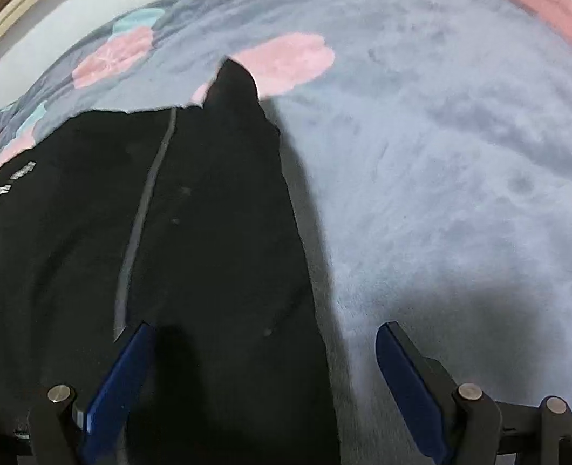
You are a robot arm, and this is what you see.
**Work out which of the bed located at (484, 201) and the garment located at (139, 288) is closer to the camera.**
garment

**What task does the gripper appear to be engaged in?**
The gripper appears to be handling or folding a piece of fabric on a soft surface.

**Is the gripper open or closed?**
It is open.

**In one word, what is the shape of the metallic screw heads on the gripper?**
Round

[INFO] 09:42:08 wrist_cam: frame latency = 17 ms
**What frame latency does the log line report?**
The log line reports a frame latency of 17 ms.

